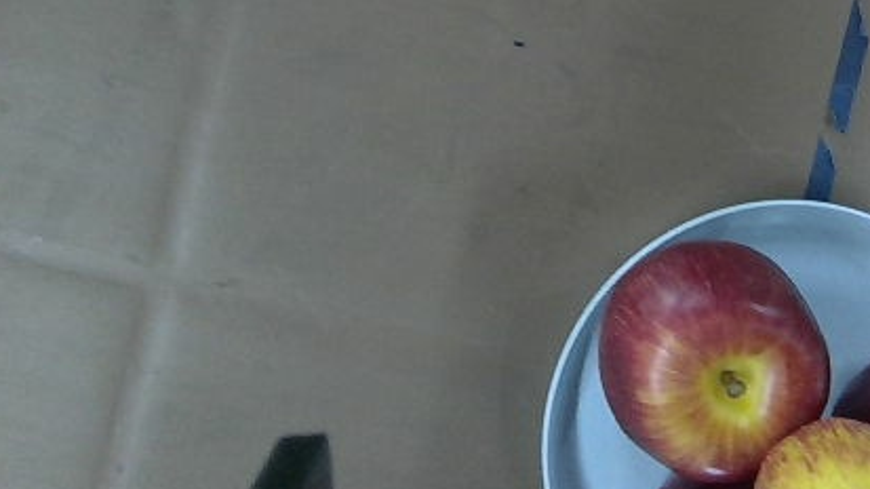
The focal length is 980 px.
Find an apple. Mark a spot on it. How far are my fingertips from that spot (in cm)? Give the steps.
Where the fingertips would meet: at (624, 454), depth ≈ 16.0 cm
Apple: at (713, 353), depth ≈ 30.4 cm
Forward = object depth − fingertip depth = 30.4 − 16.0 = 14.4 cm
Right of the fingertips ≈ 3.8 cm
Down from the fingertips ≈ 2.0 cm
Straight-line distance = √(forward² + right² + down²) = √(14.4² + 3.8² + 2.0²) = 15.0 cm
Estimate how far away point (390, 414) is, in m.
0.37
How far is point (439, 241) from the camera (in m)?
0.37
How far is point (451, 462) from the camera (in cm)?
37.3
